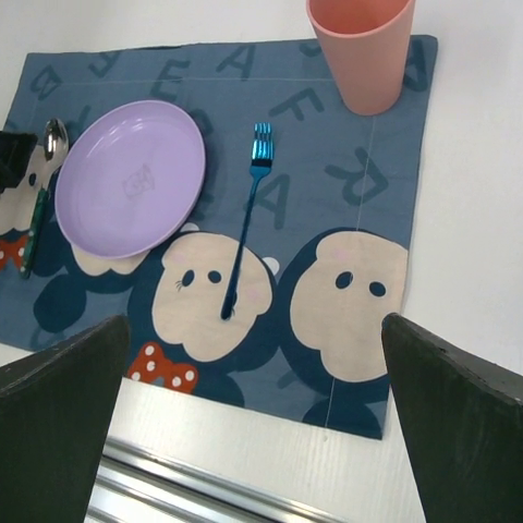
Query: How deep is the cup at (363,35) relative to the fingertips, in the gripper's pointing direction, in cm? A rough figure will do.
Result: 26 centimetres
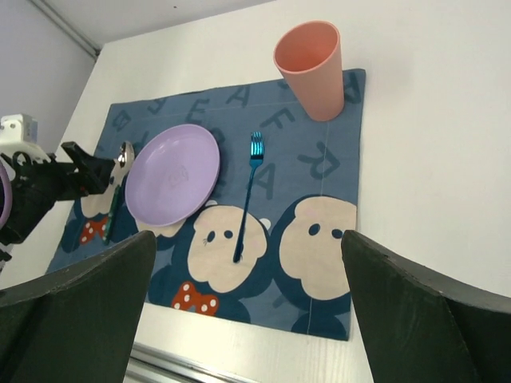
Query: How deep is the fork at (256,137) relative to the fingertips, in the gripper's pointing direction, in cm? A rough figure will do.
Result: 34 centimetres
